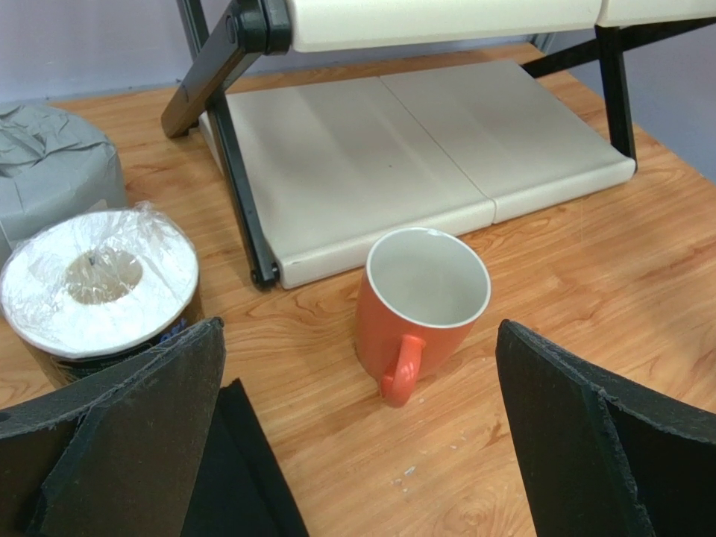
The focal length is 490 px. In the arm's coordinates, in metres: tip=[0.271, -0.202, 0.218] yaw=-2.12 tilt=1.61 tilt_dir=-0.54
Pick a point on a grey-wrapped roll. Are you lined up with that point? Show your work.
Grey-wrapped roll: pixel (13, 170)
Spot straight below the gripper: (307, 520)
Offset right in the picture ≈ -0.203 m
Offset up in the picture ≈ 0.156 m
Picture right, in the arm's axes = (cos(yaw), sin(yaw)) = (cos(-2.12), sin(-2.12)) = (-0.522, -0.853)
Picture up, in the arm's axes = (-sin(yaw), cos(yaw)) = (0.853, -0.522)
Move = offset right × picture right + offset up × picture up = -0.203 × (-0.522, -0.853) + 0.156 × (0.853, -0.522) = (0.239, 0.092) m
New position = tip + move = (0.271, -0.202) + (0.239, 0.092) = (0.510, -0.110) m
Length of the move = √(0.239² + 0.092²) = 0.256 m
Lined up (within 0.02 m)? 0.256 ≥ 0.02, so no
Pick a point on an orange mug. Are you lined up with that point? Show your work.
Orange mug: pixel (426, 282)
Spot straight below the gripper: (307, 520)
Offset right in the picture ≈ 0.069 m
Offset up in the picture ≈ 0.146 m
Picture right, in the arm's axes = (cos(yaw), sin(yaw)) = (cos(-2.12), sin(-2.12)) = (-0.522, -0.853)
Picture up, in the arm's axes = (-sin(yaw), cos(yaw)) = (0.853, -0.522)
Move = offset right × picture right + offset up × picture up = 0.069 × (-0.522, -0.853) + 0.146 × (0.853, -0.522) = (0.089, -0.135) m
New position = tip + move = (0.271, -0.202) + (0.089, -0.135) = (0.360, -0.337) m
Length of the move = √(0.089² + (-0.135)²) = 0.162 m
Lined up (within 0.02 m)? 0.162 ≥ 0.02, so no
